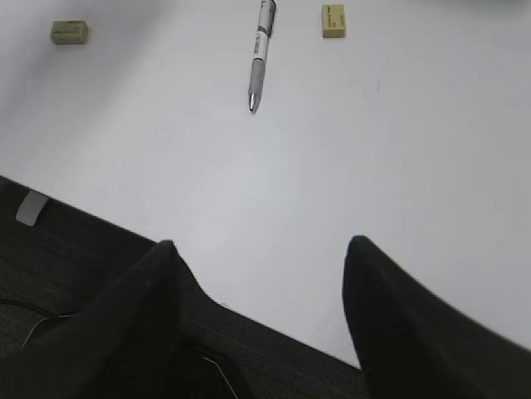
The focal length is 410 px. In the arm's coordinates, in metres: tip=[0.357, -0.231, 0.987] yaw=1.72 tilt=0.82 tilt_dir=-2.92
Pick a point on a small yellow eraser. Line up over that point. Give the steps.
Small yellow eraser: at (334, 28)
Where the gripper would land: (282, 319)
Error right in the picture ≈ 0.061 m
Error up in the picture ≈ 0.268 m
Picture right, in the arm's axes = (cos(yaw), sin(yaw)) = (cos(1.72), sin(1.72)) = (-0.149, 0.989)
Picture up, in the arm's axes = (-sin(yaw), cos(yaw)) = (-0.989, -0.149)
Move = error right * picture right + error up * picture up = 0.061 * (-0.149, 0.989) + 0.268 * (-0.989, -0.149) = (-0.274, 0.020) m
New position = tip + move = (0.357, -0.231) + (-0.274, 0.020) = (0.083, -0.211) m
Distance to move = sqrt((-0.274)^2 + 0.020^2) = 0.275 m
Lined up to begin with (within 0.02 m)? 0.275 >= 0.02, so no
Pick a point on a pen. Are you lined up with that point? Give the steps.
Pen: at (266, 24)
Where the gripper would land: (282, 319)
Error right in the picture ≈ -0.006 m
Error up in the picture ≈ 0.280 m
Picture right, in the arm's axes = (cos(yaw), sin(yaw)) = (cos(1.72), sin(1.72)) = (-0.149, 0.989)
Picture up, in the arm's axes = (-sin(yaw), cos(yaw)) = (-0.989, -0.149)
Move = error right * picture right + error up * picture up = -0.006 * (-0.149, 0.989) + 0.280 * (-0.989, -0.149) = (-0.276, -0.048) m
New position = tip + move = (0.357, -0.231) + (-0.276, -0.048) = (0.081, -0.279) m
Distance to move = sqrt((-0.276)^2 + (-0.048)^2) = 0.280 m
Lined up (within 0.02 m)? 0.280 >= 0.02, so no
